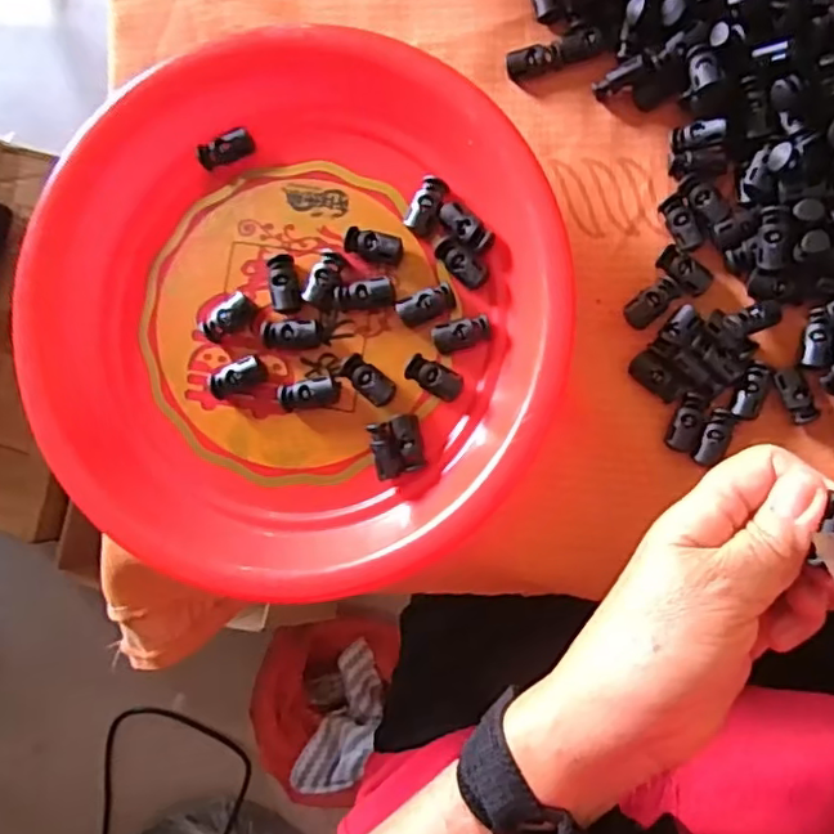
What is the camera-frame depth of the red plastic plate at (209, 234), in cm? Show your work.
Edges: (292, 26), (292, 604)
Real span parallel to the image plane ≈ 27.8 cm
Span in pixels = 604 - 26 = 578 px
Focal length ≈ 740 px
Depth = focal length × real span / span in pixels = 740 × 27.8 / 578 = 35.6 cm
